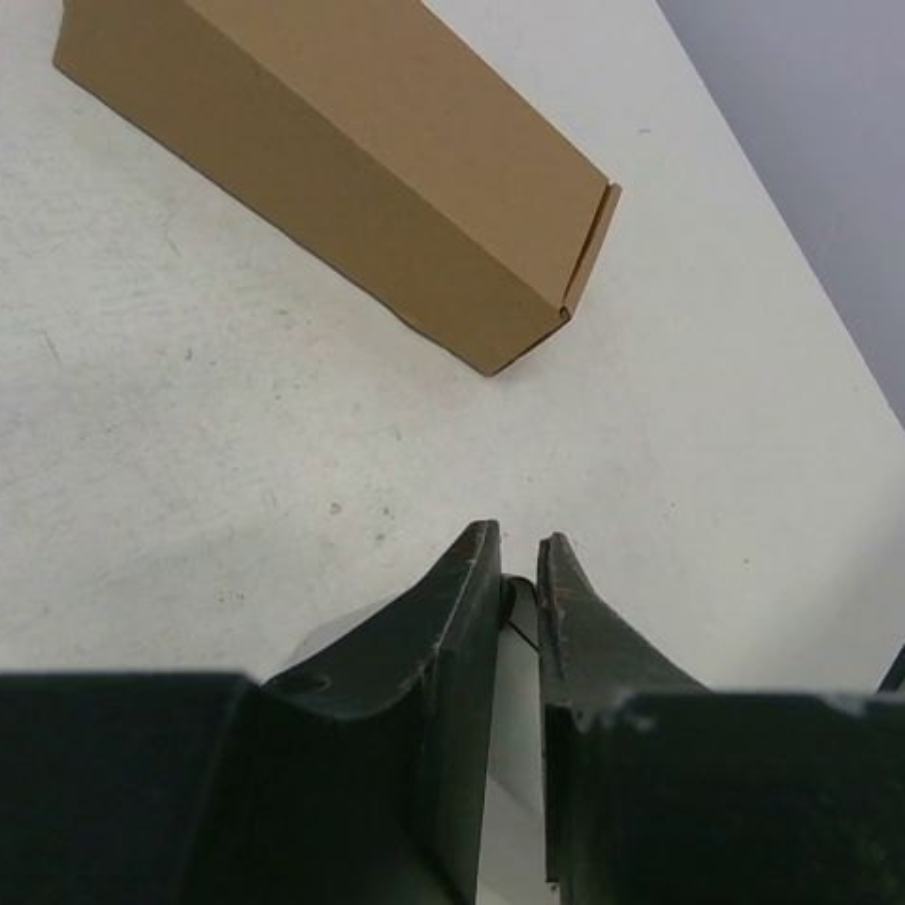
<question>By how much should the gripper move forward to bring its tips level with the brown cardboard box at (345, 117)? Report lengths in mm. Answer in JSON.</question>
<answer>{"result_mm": 147}</answer>
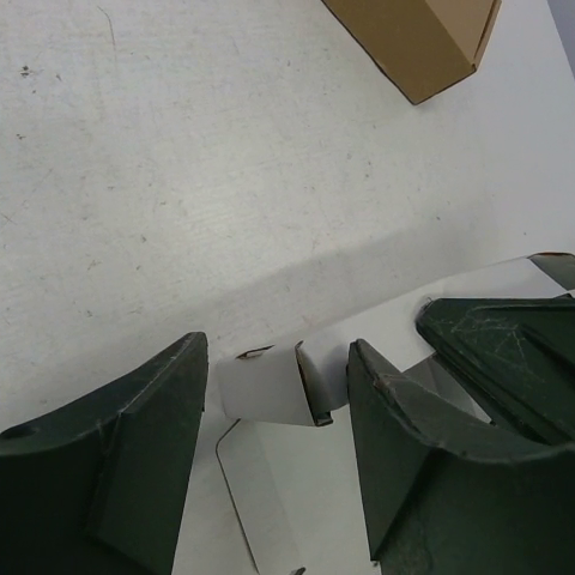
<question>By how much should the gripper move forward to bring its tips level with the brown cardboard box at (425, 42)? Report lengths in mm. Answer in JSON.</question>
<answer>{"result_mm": 234}</answer>
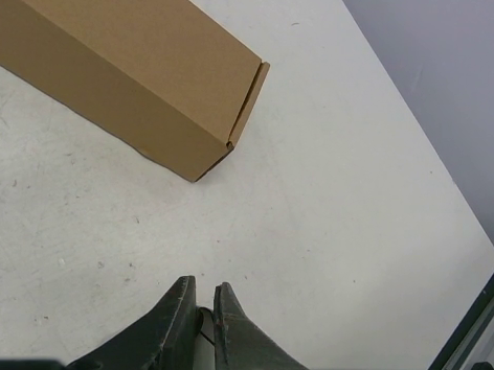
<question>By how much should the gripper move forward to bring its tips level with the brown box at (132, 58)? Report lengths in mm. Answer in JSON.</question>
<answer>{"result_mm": 143}</answer>
